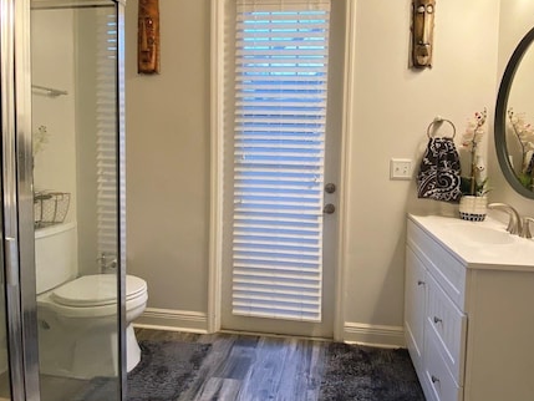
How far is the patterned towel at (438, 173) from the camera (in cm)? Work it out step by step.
Endpoints: (438, 136), (438, 201)
True size: about 35.5 cm
Apparent size = 201 - 136 = 65 px
Focal length: about 340 px
Distance from the camera = focal length * true size / apparent size = 340 * 35.5 / 65 = 185.7 cm
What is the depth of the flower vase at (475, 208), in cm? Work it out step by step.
Endpoints: (458, 207), (487, 207)
True size: about 15.8 cm
Apparent size = 487 - 458 = 29 px
Distance from the camera = focal length * true size / apparent size = 340 * 15.8 / 29 = 185.2 cm
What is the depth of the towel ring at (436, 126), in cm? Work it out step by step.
Endpoints: (426, 130), (456, 130)
True size: about 17.3 cm
Apparent size = 456 - 426 = 30 px
Distance from the camera = focal length * true size / apparent size = 340 * 17.3 / 30 = 196.1 cm
